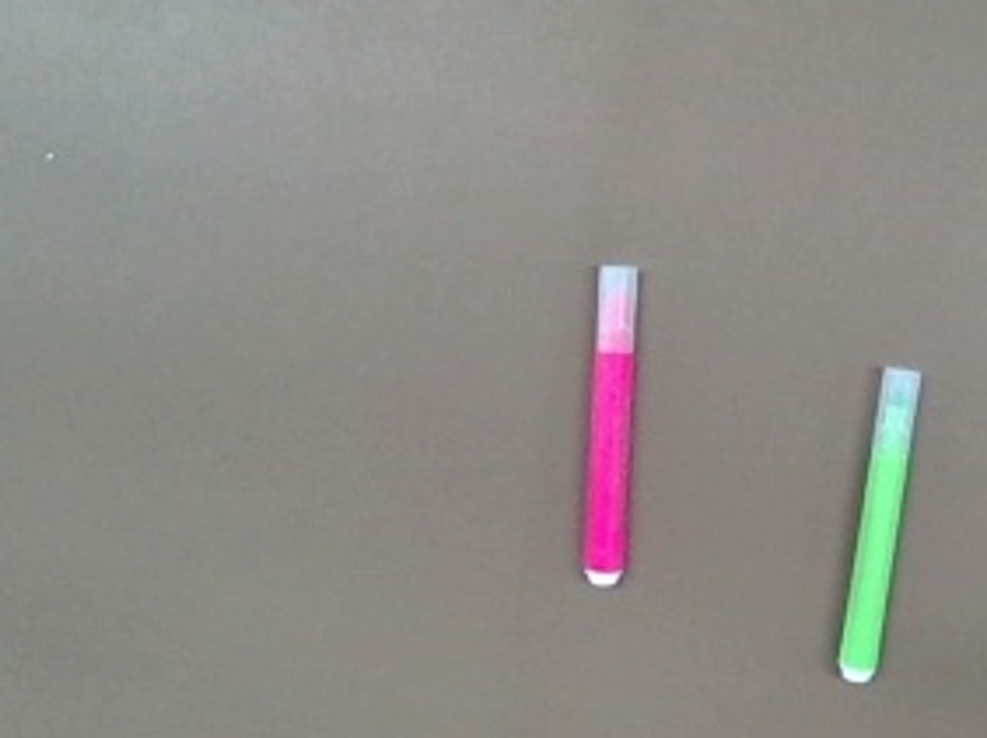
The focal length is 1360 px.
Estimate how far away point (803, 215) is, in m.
0.558
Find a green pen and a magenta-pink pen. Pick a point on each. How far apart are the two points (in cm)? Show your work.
Green pen: at (897, 386), depth ≈ 55.5 cm
Magenta-pink pen: at (617, 281), depth ≈ 55.6 cm
Difference in the image plane ≈ 12.2 cm
Depth difference = 55.6 - 55.5 = 0.1 cm
Distance = sqrt(difference in the image plane^2 + depth difference^2) = sqrt(12.2^2 + 0.1^2) = 12.2 cm
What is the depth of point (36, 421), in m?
0.567
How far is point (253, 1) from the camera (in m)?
0.554
